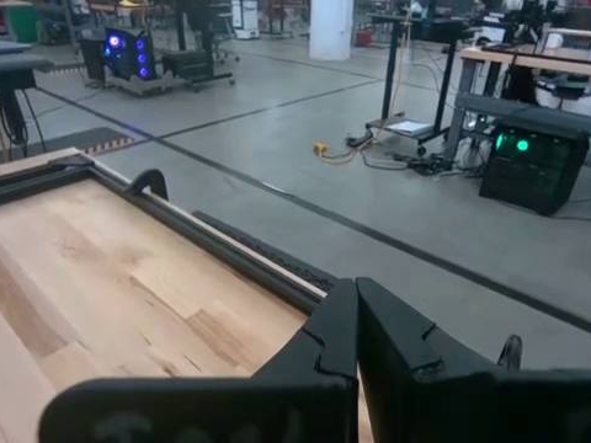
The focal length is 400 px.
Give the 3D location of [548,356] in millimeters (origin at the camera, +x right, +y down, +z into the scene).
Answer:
(953, 507, 1449)

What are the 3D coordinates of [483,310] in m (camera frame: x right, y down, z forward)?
(0.800, 0.380, 1.659)

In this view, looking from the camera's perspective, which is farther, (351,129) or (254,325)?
(351,129)

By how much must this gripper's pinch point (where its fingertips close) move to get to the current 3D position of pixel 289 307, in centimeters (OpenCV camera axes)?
(-2.1, 8.0, 35.6)

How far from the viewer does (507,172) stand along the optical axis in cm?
246.0

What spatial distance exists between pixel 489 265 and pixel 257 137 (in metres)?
2.164

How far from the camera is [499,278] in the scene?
1.840 m

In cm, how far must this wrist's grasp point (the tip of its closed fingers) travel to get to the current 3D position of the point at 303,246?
194.2

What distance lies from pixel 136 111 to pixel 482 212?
3290mm

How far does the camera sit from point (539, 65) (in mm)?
2225

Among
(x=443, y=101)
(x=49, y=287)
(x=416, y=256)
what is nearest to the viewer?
(x=49, y=287)

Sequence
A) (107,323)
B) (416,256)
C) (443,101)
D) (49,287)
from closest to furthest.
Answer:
(107,323) < (49,287) < (416,256) < (443,101)

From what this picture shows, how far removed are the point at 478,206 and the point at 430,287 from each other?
95.7cm

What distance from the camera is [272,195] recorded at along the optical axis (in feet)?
8.277

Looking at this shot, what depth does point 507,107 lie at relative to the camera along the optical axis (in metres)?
2.479

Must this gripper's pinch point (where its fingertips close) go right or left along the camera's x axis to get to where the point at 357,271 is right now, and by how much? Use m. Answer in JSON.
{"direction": "right", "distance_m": 0.281}

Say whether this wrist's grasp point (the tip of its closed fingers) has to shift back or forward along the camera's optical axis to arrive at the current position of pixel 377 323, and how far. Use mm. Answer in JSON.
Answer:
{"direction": "back", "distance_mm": 30}

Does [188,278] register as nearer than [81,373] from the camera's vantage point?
No

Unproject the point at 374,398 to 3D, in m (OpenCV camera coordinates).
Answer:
(0.017, 0.037, 0.083)

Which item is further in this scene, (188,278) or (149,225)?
(149,225)

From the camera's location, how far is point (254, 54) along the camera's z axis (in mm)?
6108

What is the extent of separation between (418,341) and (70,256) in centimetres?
57.0

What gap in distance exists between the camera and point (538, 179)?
2348 mm

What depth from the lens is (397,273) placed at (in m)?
1.867

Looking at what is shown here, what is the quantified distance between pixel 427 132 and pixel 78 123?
10.001 feet

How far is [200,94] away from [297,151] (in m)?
1.970

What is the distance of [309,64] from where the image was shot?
5.732m
